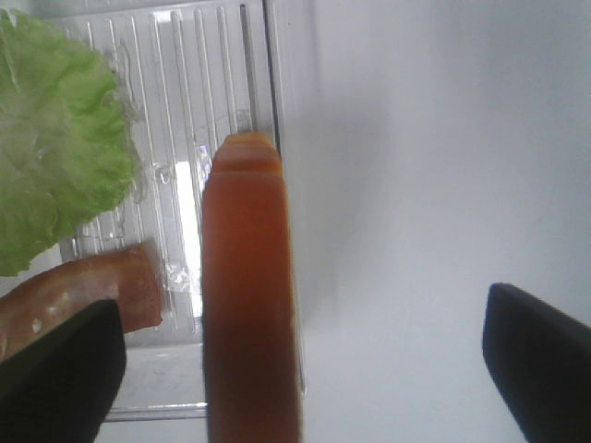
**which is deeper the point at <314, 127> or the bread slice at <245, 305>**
the point at <314, 127>

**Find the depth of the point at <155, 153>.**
23.2 centimeters

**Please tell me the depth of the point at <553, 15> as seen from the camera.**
21.0 centimeters

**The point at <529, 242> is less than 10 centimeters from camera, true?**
no

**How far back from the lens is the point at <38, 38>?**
21.4 centimeters

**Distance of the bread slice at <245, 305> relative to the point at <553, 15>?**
20.2 centimeters

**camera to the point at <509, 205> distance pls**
22.3 centimeters

